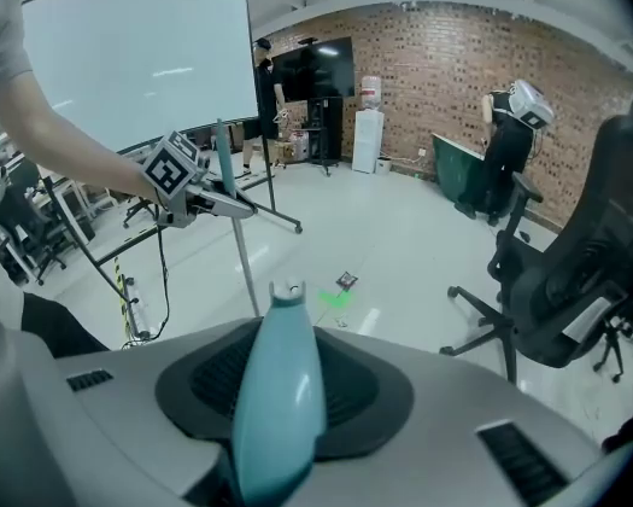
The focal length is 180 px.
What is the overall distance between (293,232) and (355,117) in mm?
2271

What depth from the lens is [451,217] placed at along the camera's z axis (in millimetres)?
1633

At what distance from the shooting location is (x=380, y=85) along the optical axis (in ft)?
5.709

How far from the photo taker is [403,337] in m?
0.824

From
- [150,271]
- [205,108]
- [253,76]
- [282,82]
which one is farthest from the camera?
[282,82]

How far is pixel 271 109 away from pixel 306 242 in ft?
5.725

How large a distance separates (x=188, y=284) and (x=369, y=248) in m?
1.231

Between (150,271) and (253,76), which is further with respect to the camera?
(150,271)

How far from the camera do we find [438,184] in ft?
7.573

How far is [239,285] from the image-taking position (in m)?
1.010

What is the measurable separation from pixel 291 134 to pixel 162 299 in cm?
328.1

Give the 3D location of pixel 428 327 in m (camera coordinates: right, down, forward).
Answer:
(0.571, 0.378, 0.853)

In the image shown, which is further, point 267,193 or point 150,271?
point 267,193

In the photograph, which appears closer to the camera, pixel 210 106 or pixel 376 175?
pixel 210 106

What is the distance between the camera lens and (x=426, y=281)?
1069 millimetres

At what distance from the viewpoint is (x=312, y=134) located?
8.048 feet

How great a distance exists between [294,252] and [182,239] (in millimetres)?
987

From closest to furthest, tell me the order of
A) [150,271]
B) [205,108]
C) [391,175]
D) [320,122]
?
[205,108], [150,271], [320,122], [391,175]

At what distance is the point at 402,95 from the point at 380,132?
587 millimetres

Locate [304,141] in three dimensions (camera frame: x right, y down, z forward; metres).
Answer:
(-0.151, -1.792, 2.618)

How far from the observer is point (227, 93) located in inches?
27.50

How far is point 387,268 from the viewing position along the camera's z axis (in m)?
1.150

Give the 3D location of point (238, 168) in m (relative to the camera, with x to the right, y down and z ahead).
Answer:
(-1.290, -1.424, 2.659)
